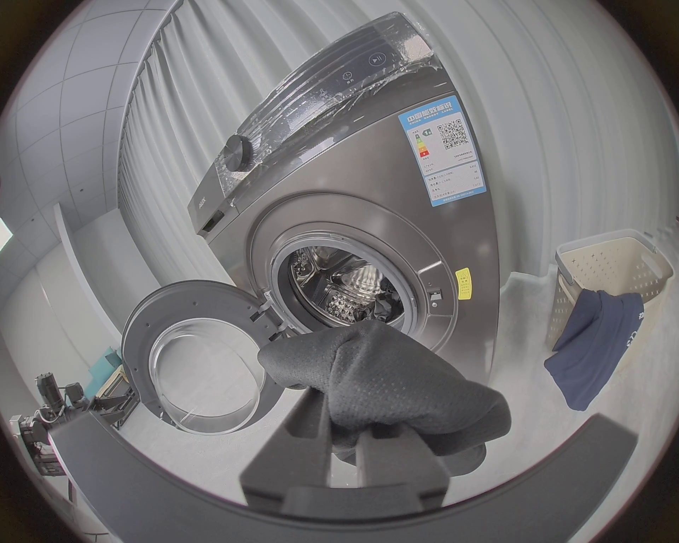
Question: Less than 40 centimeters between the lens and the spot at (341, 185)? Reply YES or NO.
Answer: YES

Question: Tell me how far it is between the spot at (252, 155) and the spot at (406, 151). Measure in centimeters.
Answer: 21.7 centimeters

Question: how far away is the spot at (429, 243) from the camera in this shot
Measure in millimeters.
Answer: 227 millimeters

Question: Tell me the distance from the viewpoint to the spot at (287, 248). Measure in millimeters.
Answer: 325 millimeters

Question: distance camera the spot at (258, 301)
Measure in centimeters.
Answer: 44.5 centimeters

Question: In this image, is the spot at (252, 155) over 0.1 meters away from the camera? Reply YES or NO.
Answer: YES

